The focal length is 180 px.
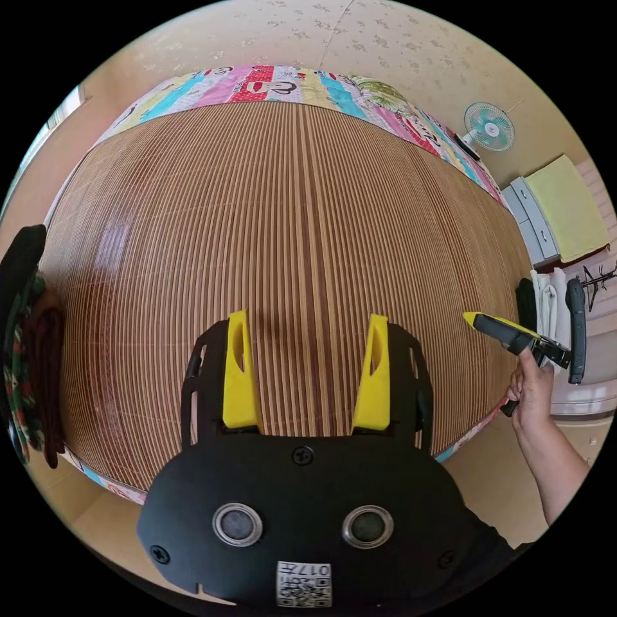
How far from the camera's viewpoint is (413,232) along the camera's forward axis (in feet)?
1.016

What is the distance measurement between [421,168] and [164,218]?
696 mm

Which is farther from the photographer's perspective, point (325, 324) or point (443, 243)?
point (443, 243)

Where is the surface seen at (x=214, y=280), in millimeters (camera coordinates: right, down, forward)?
(-129, -46, 218)

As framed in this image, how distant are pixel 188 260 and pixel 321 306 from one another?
200 millimetres

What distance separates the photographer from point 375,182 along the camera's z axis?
31.5 centimetres

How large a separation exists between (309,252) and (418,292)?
0.656 feet

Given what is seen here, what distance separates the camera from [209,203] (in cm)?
23.6

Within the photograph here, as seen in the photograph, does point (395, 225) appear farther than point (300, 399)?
Yes

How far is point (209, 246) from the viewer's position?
8.87 inches

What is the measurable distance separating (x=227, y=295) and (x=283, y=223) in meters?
0.133

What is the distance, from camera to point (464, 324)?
309mm

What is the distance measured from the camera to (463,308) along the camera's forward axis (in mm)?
315

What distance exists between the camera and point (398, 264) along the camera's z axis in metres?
0.283

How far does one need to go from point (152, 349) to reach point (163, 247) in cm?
15.4

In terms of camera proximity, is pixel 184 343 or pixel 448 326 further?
pixel 448 326

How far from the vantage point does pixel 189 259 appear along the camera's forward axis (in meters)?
0.217

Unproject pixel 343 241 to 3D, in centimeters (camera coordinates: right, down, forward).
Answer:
(5.0, -11.4, 26.4)

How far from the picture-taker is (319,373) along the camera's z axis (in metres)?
0.222

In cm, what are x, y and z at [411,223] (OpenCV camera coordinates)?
(20.6, -18.9, 31.2)

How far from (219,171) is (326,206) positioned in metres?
0.214
